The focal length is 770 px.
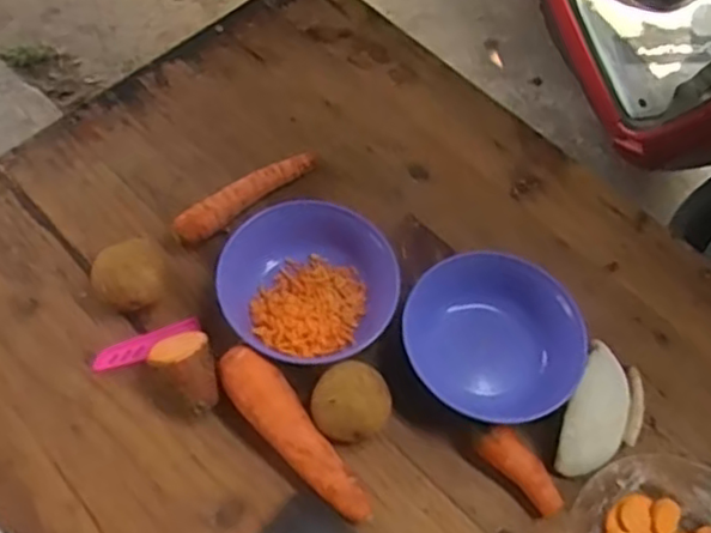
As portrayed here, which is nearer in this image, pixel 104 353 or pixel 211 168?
pixel 104 353

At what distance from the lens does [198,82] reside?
80.9 centimetres

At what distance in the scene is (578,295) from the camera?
732 millimetres

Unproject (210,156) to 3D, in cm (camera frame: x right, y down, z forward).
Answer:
(-14.6, -11.1, 76.9)

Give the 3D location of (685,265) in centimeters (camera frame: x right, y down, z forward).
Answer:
(33.1, -0.1, 77.6)

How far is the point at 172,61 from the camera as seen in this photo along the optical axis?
81.4 centimetres

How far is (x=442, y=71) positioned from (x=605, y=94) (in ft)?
3.310

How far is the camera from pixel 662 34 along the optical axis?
75.78 inches

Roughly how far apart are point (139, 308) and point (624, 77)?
1.458 m

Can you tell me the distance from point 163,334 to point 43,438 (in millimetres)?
122

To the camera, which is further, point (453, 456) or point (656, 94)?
point (656, 94)

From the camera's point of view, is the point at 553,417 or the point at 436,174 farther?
the point at 436,174

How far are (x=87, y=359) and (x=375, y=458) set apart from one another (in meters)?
0.249

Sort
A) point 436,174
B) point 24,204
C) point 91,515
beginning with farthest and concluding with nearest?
point 436,174 > point 24,204 > point 91,515

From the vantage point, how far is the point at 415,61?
0.869 metres

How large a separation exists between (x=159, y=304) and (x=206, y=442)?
128 mm

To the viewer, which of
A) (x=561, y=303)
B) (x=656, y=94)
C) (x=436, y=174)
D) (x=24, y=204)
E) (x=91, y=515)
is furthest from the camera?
(x=656, y=94)

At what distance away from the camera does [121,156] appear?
2.460 ft

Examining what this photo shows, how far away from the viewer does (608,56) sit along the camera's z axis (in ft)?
5.955

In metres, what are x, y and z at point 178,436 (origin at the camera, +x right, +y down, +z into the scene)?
(-0.139, 0.134, 0.603)

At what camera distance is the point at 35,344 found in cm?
63.2

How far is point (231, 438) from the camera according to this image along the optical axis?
0.612m

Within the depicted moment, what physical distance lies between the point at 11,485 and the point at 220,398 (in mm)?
167
